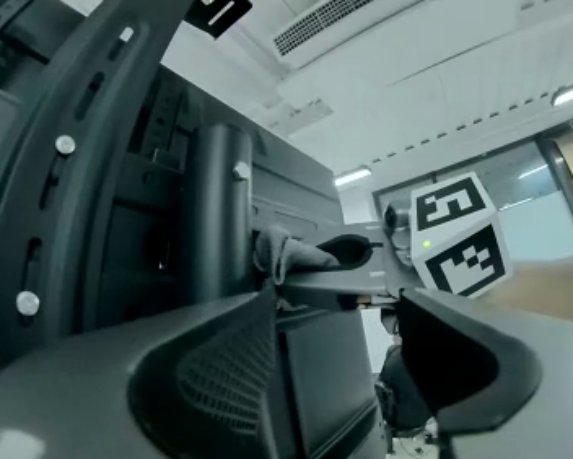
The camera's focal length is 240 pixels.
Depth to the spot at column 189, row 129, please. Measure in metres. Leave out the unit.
0.315
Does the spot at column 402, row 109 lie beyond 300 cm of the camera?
Nope.
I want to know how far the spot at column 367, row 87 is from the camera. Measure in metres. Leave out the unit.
1.438
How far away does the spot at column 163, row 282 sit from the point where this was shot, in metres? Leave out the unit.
0.169
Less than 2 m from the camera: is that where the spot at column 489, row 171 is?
Nope.
